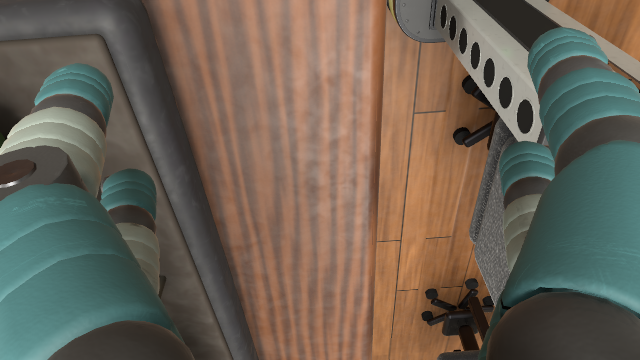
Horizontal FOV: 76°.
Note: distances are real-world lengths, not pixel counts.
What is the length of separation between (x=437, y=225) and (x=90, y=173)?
2.09m

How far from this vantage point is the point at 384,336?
2.73 m

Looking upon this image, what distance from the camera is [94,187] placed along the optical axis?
83 mm

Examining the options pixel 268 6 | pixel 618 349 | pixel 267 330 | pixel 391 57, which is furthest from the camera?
pixel 391 57

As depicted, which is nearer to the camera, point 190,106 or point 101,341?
point 101,341

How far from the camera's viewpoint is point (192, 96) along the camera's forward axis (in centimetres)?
72.9

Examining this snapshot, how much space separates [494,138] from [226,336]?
897mm

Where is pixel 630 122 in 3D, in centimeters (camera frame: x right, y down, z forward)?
(5.4, -1.0, 7.1)

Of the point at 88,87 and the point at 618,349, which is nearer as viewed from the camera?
the point at 618,349

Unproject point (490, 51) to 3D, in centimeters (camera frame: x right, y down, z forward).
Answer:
(33.2, -25.0, 79.7)

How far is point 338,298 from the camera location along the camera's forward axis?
3.745ft

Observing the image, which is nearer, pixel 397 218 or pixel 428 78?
pixel 428 78

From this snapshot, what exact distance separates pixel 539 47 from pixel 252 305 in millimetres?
1136

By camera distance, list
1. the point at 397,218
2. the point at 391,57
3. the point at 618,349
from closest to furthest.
the point at 618,349 < the point at 391,57 < the point at 397,218

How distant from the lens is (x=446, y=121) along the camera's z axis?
1.67 metres

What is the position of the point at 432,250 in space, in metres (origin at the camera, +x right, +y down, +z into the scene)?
(0.601, 0.376, 2.182)

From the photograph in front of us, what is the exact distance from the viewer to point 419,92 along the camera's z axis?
62.15 inches

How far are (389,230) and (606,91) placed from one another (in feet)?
6.66

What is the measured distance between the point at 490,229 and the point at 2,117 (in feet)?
3.77

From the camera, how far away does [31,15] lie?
529 mm

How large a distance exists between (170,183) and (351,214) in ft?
1.34

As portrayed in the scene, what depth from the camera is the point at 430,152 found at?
5.791ft

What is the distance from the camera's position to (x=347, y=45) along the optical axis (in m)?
0.68
